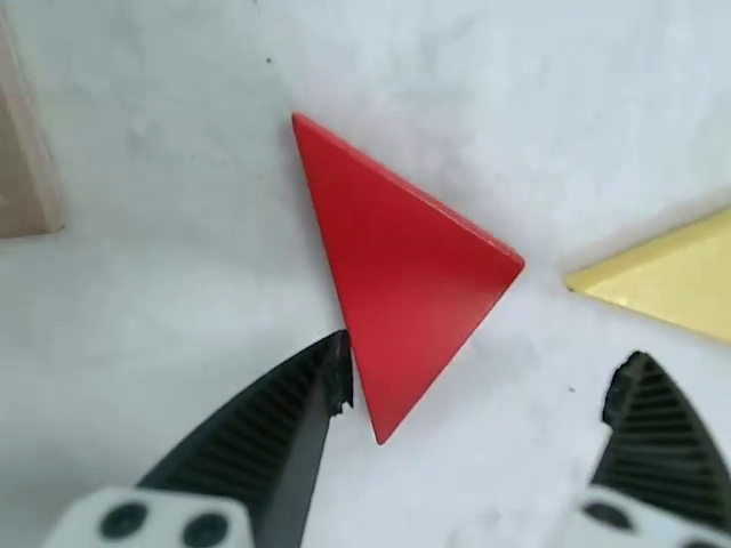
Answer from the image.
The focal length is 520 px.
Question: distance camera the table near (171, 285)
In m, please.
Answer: 0.144 m

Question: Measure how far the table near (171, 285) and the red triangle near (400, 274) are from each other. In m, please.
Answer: 0.063 m

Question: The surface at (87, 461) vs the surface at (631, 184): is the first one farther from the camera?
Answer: yes

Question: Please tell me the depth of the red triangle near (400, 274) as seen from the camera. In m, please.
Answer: 0.133 m

